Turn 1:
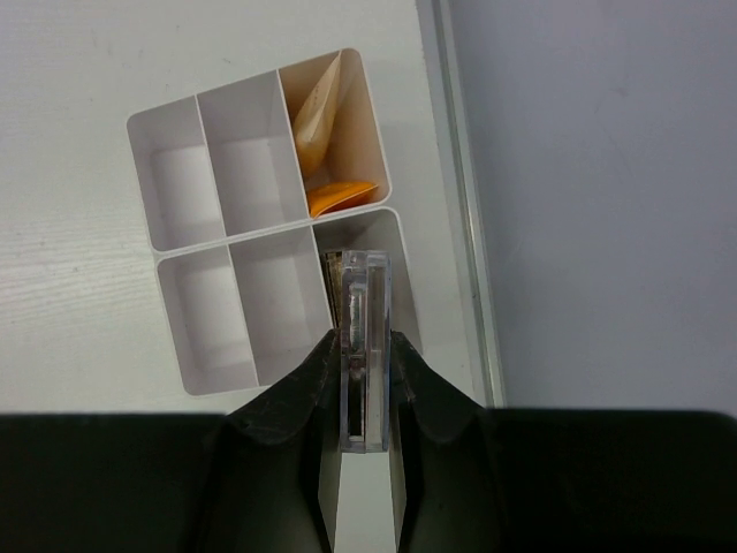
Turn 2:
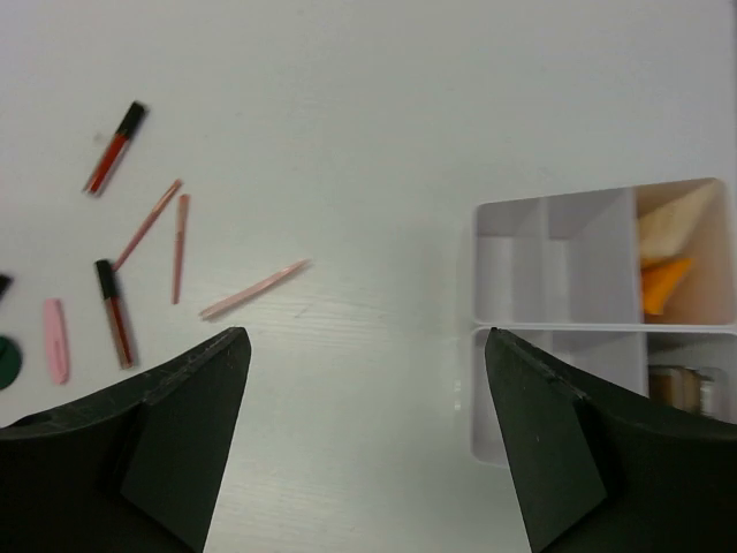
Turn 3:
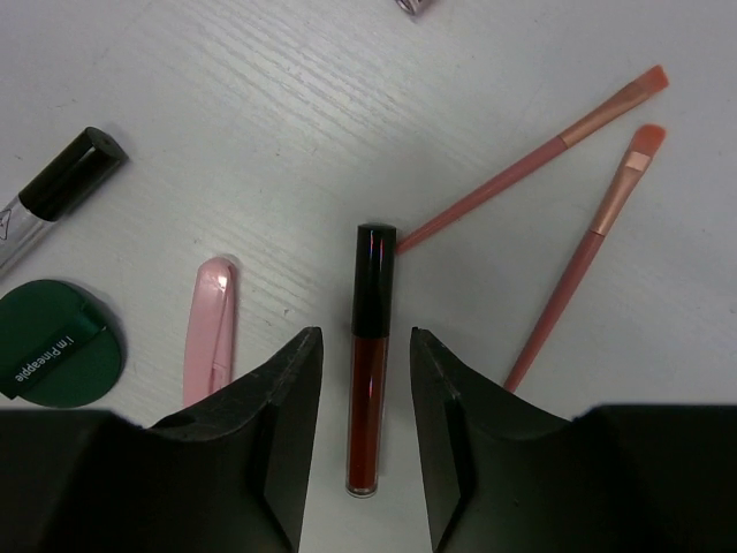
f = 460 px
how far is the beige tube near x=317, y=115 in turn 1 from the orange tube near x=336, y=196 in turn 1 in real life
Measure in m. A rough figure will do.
About 0.05 meters.
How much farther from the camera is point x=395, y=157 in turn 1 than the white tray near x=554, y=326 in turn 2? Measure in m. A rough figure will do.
0.11 meters.
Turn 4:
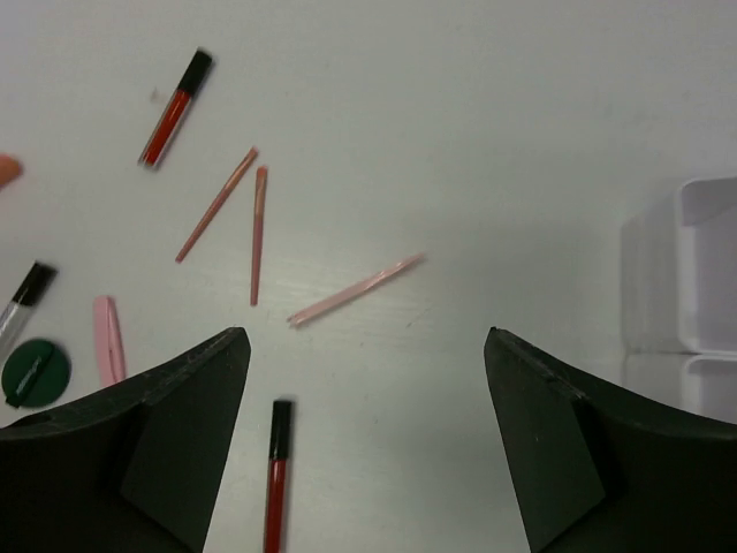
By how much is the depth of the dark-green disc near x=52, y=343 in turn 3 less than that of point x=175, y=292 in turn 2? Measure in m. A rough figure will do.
0.25 meters.
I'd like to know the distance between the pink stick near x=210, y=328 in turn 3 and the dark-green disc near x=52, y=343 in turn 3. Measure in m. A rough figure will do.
About 0.06 meters.
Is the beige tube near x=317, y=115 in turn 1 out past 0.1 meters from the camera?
Yep.
